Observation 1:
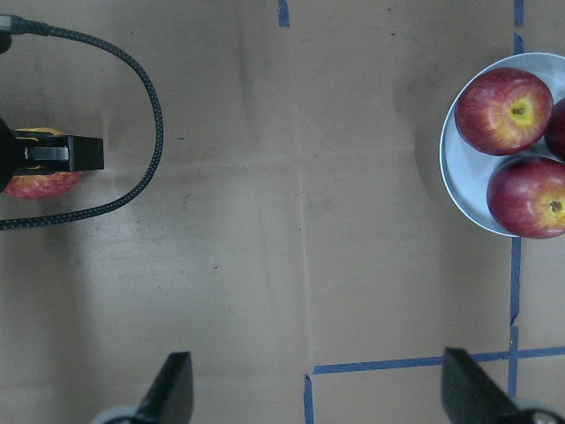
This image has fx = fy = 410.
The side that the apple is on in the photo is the right.
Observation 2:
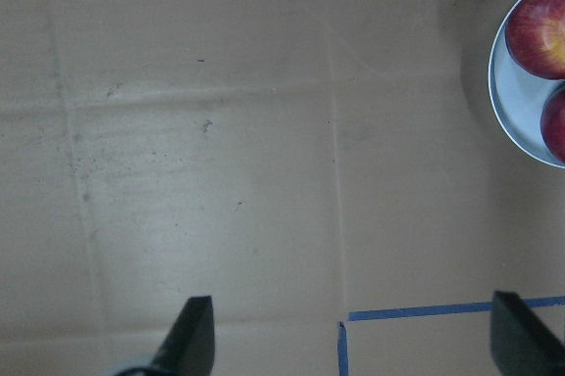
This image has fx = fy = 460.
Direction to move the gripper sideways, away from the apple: left.
